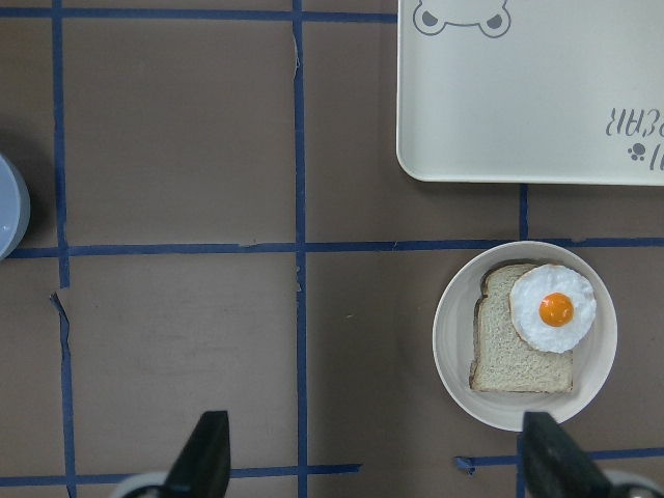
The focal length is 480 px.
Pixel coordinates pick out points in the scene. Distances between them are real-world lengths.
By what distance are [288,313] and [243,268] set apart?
6.8 centimetres

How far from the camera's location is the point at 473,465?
52.6 cm

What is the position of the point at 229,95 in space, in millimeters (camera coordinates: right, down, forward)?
(-108, -159, 494)

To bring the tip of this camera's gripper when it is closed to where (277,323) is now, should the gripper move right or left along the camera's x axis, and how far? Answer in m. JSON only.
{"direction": "left", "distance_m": 0.073}

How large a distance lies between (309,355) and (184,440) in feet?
0.520

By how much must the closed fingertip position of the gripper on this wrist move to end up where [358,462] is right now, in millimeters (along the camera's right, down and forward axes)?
(13, 170, 359)

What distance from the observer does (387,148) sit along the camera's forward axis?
20.00 inches

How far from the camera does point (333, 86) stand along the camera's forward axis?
19.74 inches

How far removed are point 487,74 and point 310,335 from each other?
1.098ft

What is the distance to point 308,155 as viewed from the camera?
0.503 metres

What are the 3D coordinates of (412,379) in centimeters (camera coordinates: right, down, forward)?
(8.4, 13.8, 51.9)

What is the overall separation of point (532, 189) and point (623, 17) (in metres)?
0.210

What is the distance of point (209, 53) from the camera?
0.491m

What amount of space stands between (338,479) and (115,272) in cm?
32.2

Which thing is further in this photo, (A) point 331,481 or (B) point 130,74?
(A) point 331,481

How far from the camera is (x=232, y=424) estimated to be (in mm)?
508

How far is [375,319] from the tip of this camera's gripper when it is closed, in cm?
35.6

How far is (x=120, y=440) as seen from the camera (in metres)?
0.500

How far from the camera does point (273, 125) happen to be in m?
0.499

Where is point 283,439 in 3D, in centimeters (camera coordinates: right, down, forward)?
(-5.4, 20.1, 51.2)

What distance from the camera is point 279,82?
49.8 centimetres

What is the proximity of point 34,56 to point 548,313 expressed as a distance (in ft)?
1.904

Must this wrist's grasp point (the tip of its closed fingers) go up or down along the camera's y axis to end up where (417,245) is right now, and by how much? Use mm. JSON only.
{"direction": "up", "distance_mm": 63}

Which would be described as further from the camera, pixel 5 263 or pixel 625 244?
pixel 625 244
